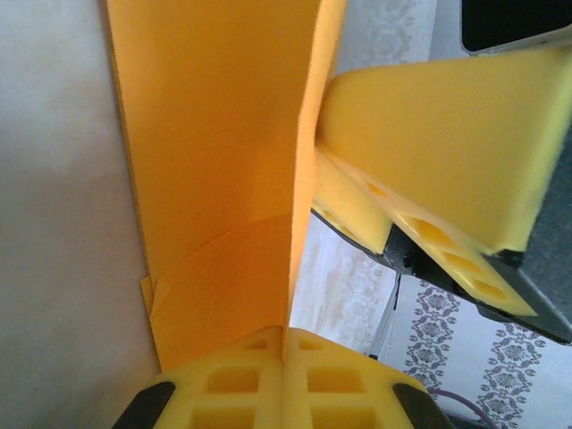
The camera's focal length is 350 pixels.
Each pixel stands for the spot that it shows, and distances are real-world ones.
A straight line from pixel column 458, row 25 to pixel column 182, row 238 would be 0.553 m long.
A straight line from pixel column 347, row 121 to pixel column 545, row 330 would be 0.061 m long.
A straight line from pixel column 193, row 222 to pixel column 203, row 286 would be 0.016 m long.
In the depth comparison of pixel column 182, row 238 and pixel column 458, row 25, the closer one is pixel column 182, row 238.
When pixel column 203, row 286 and pixel column 455, row 326 are compared by camera distance, the farther is pixel column 455, row 326.
The z-distance from the camera to pixel column 193, row 222 is 0.075 m.
Relative to the camera, pixel column 545, row 330 sits at a depth of 0.073 m.
